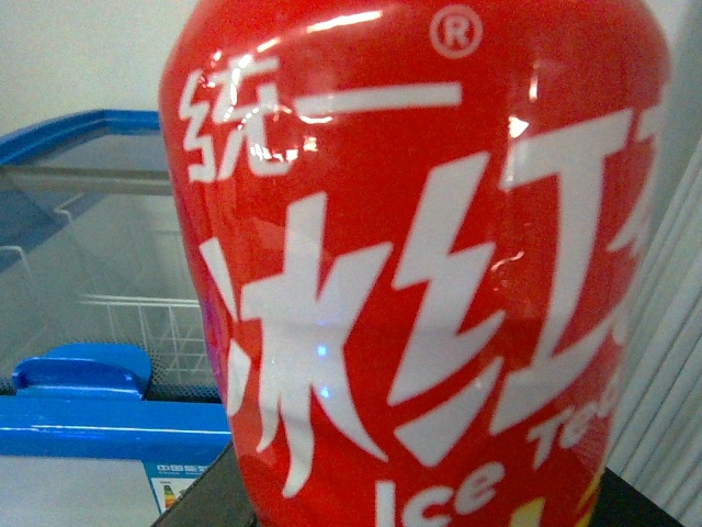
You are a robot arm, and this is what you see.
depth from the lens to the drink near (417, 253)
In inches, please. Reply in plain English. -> The drink near (417, 253) sits 2.6 in from the camera.
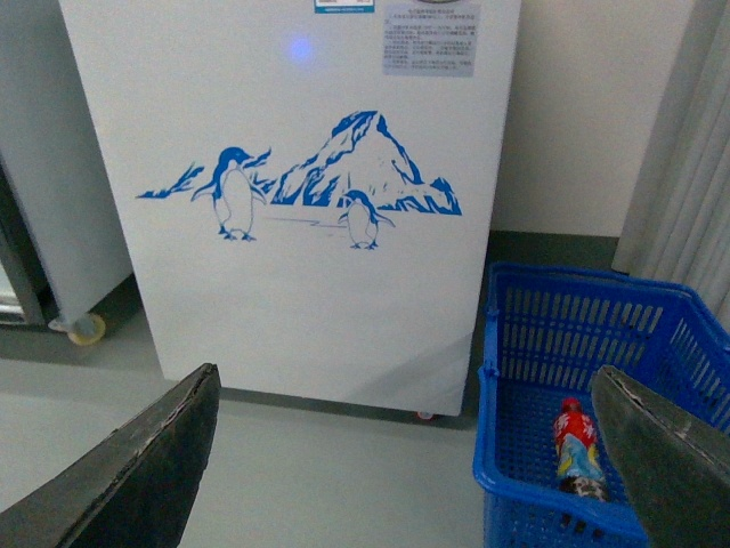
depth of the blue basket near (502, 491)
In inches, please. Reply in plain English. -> The blue basket near (502, 491) sits 18.1 in from the camera.
